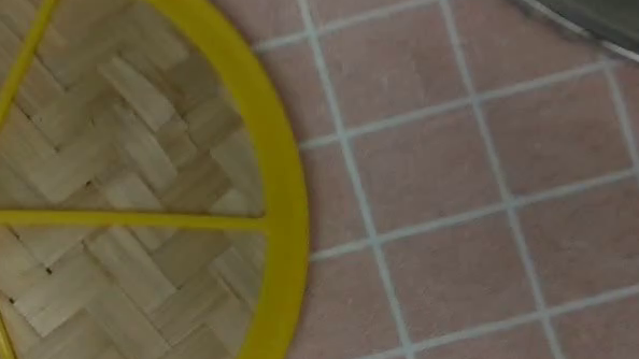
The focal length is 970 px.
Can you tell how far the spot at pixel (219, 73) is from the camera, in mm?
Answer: Relative to the camera, the spot at pixel (219, 73) sits at a depth of 321 millimeters.
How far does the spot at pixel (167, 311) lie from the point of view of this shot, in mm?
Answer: In this image, the depth of the spot at pixel (167, 311) is roughly 303 millimeters.
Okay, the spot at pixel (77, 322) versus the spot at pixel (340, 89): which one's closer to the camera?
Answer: Of the spot at pixel (77, 322) and the spot at pixel (340, 89), the shallower in depth is the spot at pixel (77, 322).
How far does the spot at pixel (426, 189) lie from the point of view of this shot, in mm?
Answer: The camera sees the spot at pixel (426, 189) at a depth of 339 millimeters.
